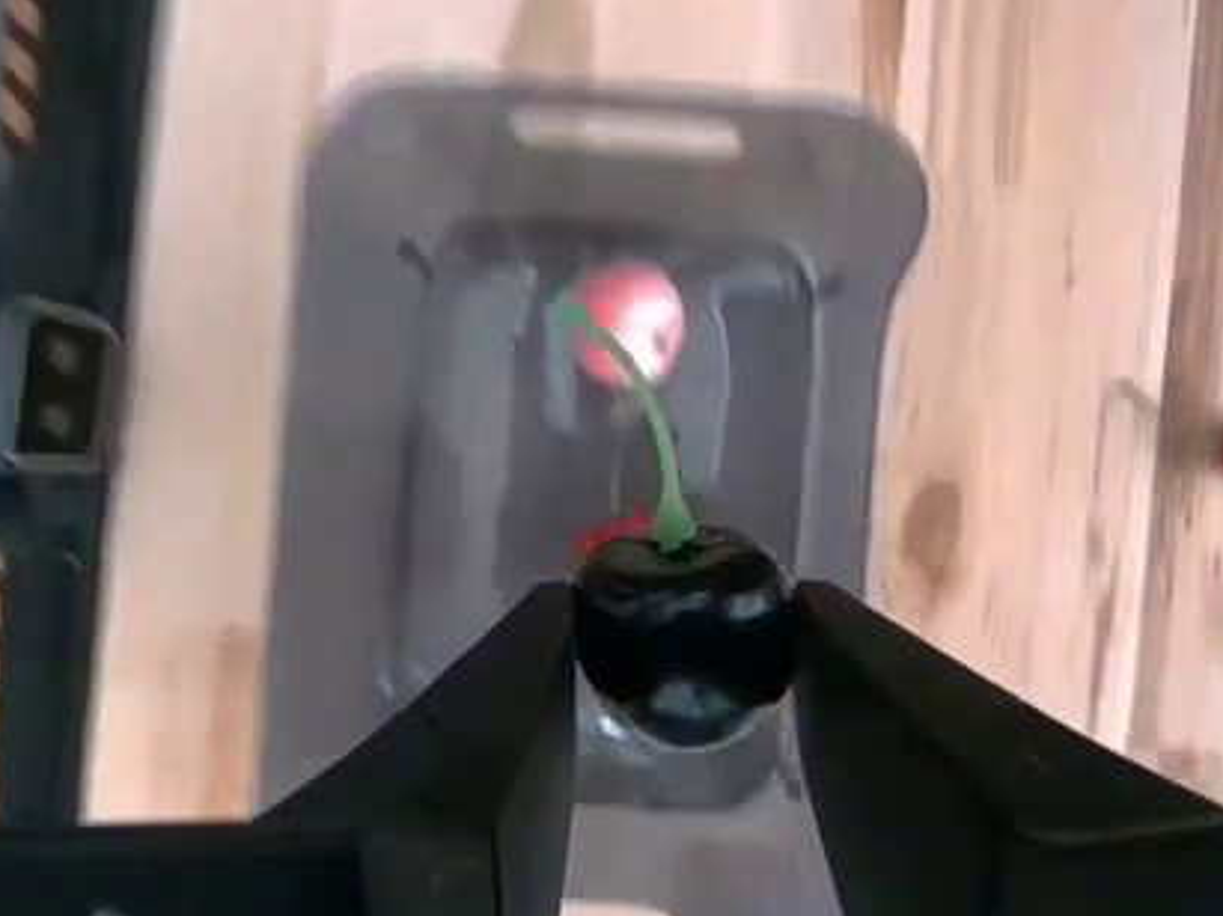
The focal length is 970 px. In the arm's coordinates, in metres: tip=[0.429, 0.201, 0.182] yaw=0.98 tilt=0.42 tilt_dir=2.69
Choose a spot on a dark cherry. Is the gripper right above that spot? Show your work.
Dark cherry: pixel (682, 611)
Where the gripper would land: (698, 623)
Gap right in the picture ≈ -0.002 m
Gap up in the picture ≈ 0.003 m
Picture right, in the arm's axes = (cos(yaw), sin(yaw)) = (cos(0.98), sin(0.98)) = (0.557, 0.830)
Picture up, in the arm's axes = (-sin(yaw), cos(yaw)) = (-0.830, 0.557)
Move = gap right * picture right + gap up * picture up = -0.002 * (0.557, 0.830) + 0.003 * (-0.830, 0.557) = (-0.004, 0.000) m
New position = tip + move = (0.429, 0.201) + (-0.004, 0.000) = (0.425, 0.201) m
Distance to move = sqrt((-0.004)^2 + 0.000^2) = 0.004 m
Lined up (within 0.02 m)? 0.004 < 0.02, so yes
